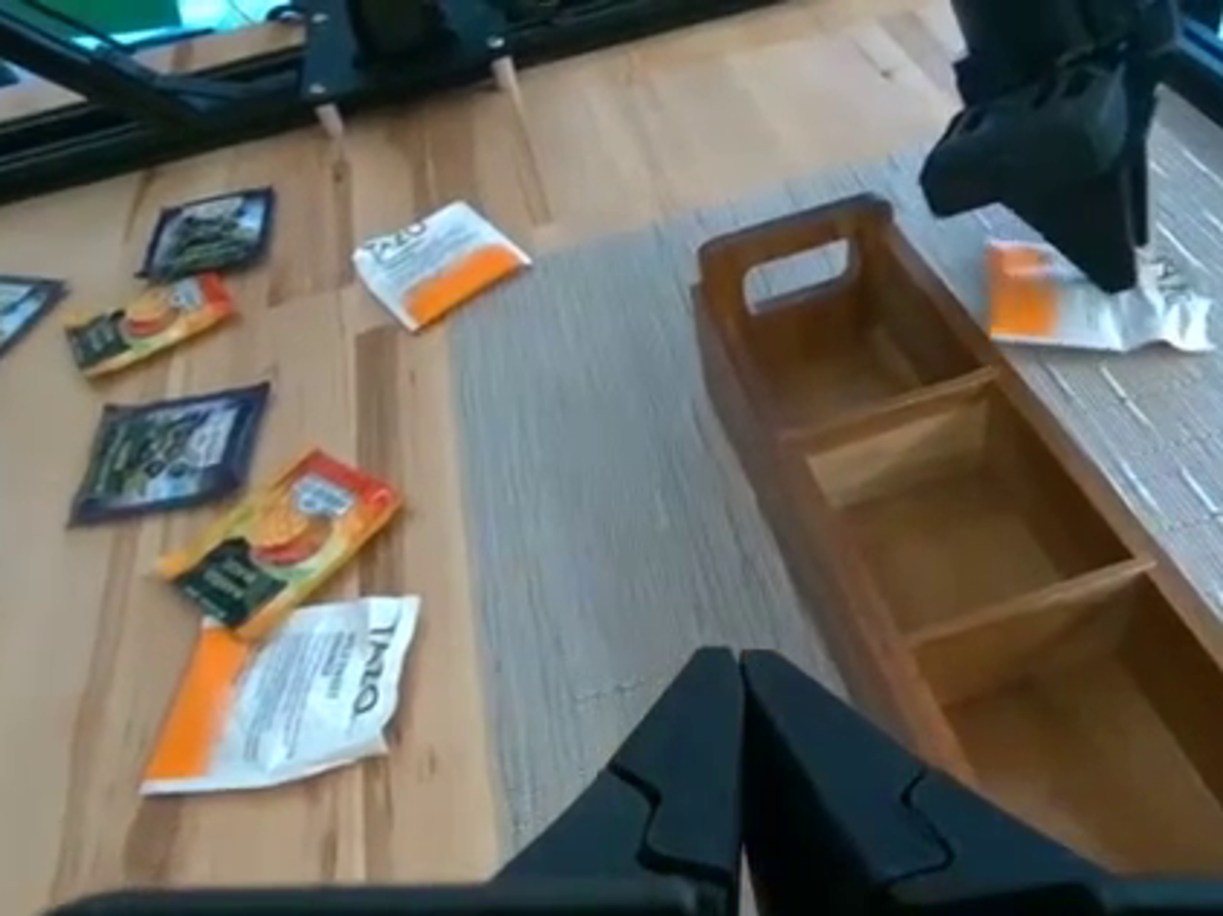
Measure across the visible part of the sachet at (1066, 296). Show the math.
Real size ≈ 8.1 cm
Endpoints: (987, 290), (1209, 308)
Size in the image = √((1209 − 987)² + (308 − 290)²) = 223 px
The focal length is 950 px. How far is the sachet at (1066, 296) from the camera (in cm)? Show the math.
Distance from the camera = focal length × real size ÷ size in the image = 950 × 8.1 ÷ 223 = 34.5 cm
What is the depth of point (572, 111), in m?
0.53
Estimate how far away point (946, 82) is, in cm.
48.8
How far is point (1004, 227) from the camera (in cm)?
40.4
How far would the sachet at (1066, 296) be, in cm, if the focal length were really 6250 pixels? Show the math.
Distance from the camera = focal length × real size ÷ size in the image = 6250 × 8.1 ÷ 223 = 227.0 cm
